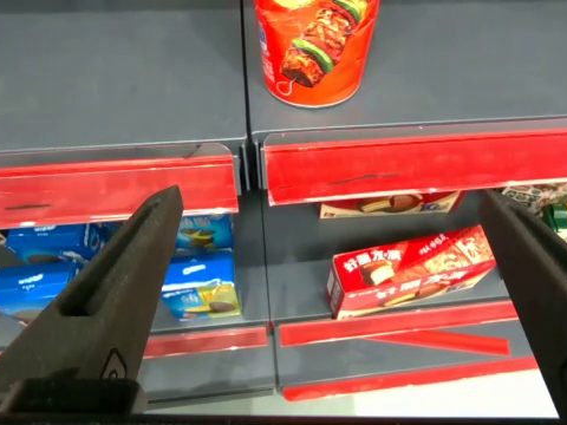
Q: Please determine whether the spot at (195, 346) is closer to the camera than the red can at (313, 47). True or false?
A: False
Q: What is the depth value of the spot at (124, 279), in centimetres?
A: 8.4 centimetres
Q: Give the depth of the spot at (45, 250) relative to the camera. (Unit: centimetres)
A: 52.7 centimetres
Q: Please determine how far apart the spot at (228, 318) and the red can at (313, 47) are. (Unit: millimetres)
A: 455 millimetres
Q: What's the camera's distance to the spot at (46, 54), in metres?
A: 0.281 metres
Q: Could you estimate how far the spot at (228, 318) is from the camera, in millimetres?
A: 584 millimetres
